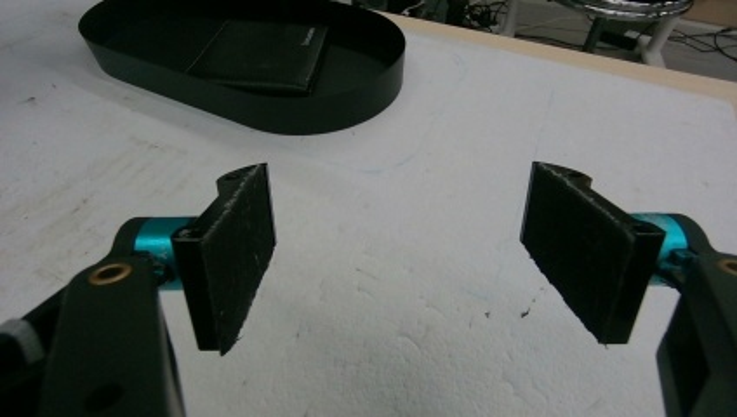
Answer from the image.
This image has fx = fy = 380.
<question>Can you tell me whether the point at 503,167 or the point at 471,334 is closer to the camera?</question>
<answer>the point at 471,334</answer>
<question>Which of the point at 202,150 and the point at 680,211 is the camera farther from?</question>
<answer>the point at 202,150</answer>
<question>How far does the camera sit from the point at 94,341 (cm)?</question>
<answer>5.3 centimeters</answer>
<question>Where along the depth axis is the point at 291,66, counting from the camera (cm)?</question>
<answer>29.5 centimeters</answer>
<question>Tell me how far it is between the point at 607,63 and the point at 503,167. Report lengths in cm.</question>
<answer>19.9 centimeters</answer>
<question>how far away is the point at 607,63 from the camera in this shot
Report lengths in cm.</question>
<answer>34.2 centimeters</answer>
